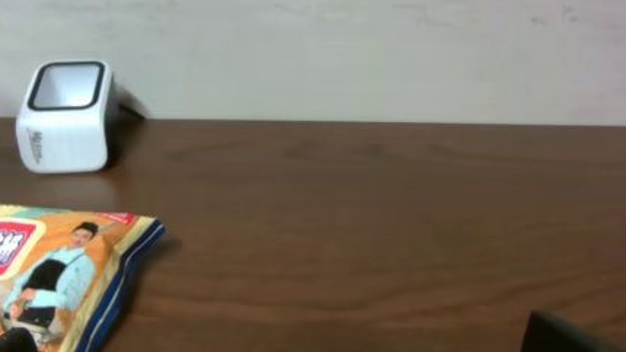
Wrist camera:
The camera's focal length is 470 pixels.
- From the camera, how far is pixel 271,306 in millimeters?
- 332 millimetres.
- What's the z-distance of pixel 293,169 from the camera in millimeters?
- 505 millimetres.
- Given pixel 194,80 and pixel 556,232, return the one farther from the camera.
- Pixel 194,80.
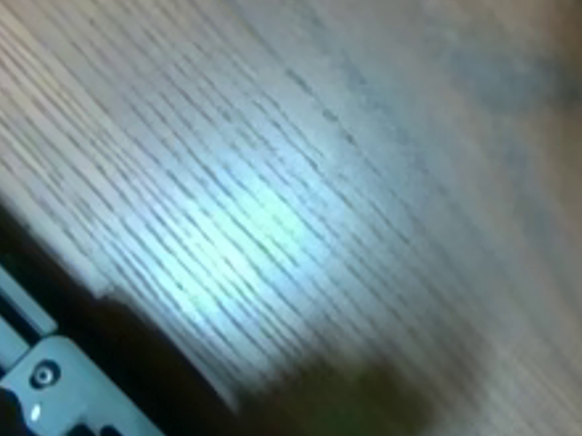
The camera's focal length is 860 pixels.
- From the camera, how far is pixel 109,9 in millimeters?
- 326 millimetres.
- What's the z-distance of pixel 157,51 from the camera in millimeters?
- 325 millimetres.
